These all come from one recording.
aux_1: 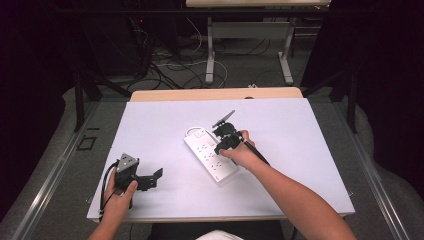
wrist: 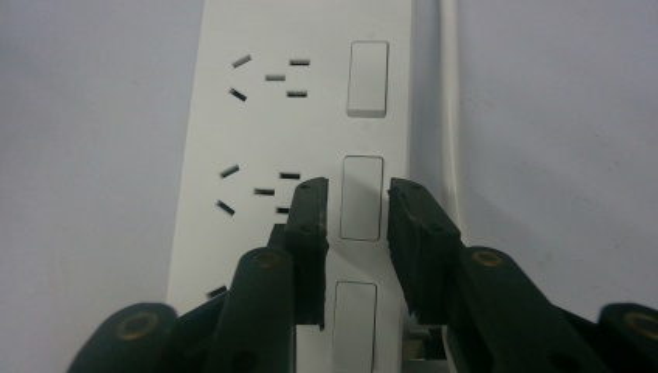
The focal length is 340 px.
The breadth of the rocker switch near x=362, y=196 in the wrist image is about 13 millimetres.
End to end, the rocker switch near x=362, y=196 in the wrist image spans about 29 millimetres.
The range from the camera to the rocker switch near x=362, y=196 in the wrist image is 118 millimetres.
